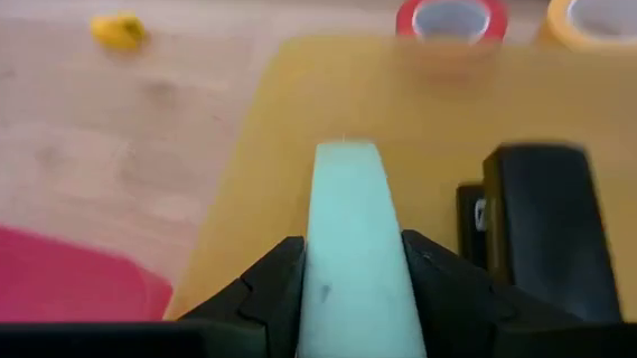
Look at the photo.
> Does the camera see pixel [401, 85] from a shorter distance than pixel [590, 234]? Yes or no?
no
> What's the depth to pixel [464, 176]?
~17.6 centimeters
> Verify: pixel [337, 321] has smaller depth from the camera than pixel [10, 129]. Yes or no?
yes
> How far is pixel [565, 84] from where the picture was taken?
~14.3 centimeters
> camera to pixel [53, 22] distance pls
~31.0 centimeters
